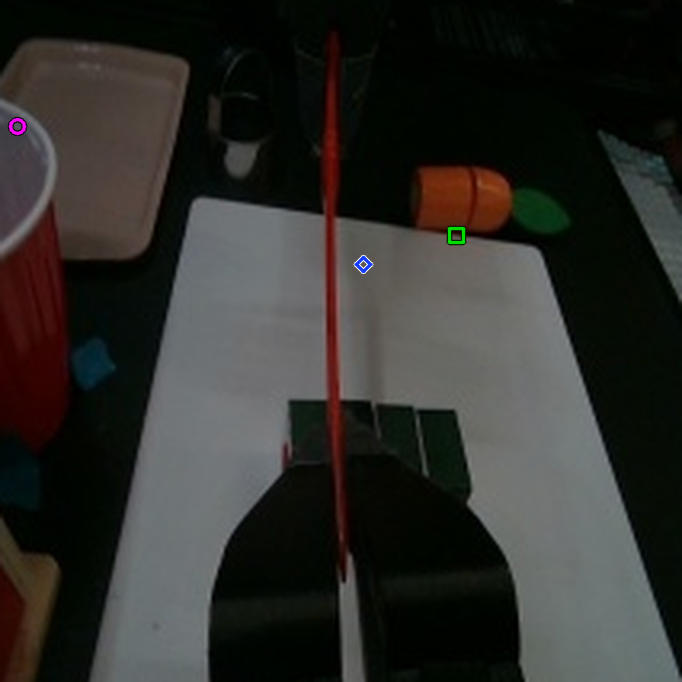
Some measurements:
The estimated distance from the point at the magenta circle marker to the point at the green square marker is 30 centimeters.
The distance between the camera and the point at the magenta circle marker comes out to 21 centimeters.
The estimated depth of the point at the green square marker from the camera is 40 centimeters.
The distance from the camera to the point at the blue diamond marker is 36 centimeters.
